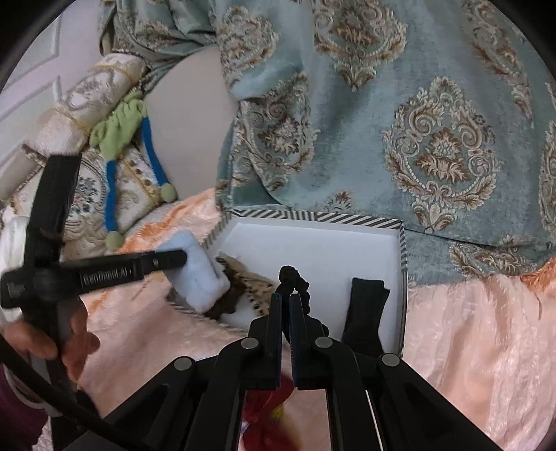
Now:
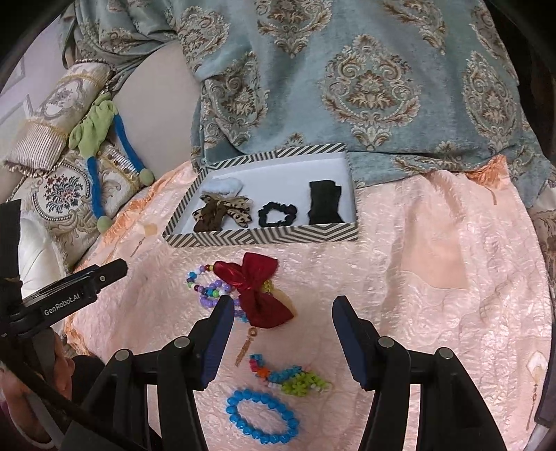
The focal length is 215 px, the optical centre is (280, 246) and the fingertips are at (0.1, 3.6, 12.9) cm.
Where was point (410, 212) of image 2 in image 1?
[457, 335]
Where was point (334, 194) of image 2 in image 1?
[379, 299]
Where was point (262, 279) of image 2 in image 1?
[272, 406]
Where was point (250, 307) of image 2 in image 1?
[254, 446]
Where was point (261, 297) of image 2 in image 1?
[267, 433]
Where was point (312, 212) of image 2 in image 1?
[349, 323]
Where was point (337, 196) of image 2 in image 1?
[382, 302]
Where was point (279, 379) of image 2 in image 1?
out of view
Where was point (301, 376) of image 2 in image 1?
out of view
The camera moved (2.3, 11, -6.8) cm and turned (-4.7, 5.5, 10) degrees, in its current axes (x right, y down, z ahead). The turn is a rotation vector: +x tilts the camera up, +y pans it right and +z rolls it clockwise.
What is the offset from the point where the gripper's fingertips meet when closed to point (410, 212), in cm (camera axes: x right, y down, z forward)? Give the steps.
Match in image 1: (457, 335)
Lens distortion: too large to triangulate
Depth ≈ 28.0 cm
Right of the camera ≈ 19.8 cm
Down from the camera ≈ -5.2 cm
From the fingertips = (right, down, depth) - fingertips = (19.8, -5.2, 28.0) - (0.1, 3.6, 12.9) = (19.7, -8.8, 15.1) cm
Between the fingers? no
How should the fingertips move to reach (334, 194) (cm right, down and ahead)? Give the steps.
Match in image 1: (379, 299)
Lens distortion: too large to triangulate
Depth ≈ 31.3 cm
Right of the camera ≈ 8.2 cm
Down from the camera ≈ -8.0 cm
From the fingertips = (right, down, depth) - fingertips = (8.2, -8.0, 31.3) - (0.1, 3.6, 12.9) = (8.1, -11.6, 18.4) cm
Between the fingers? no
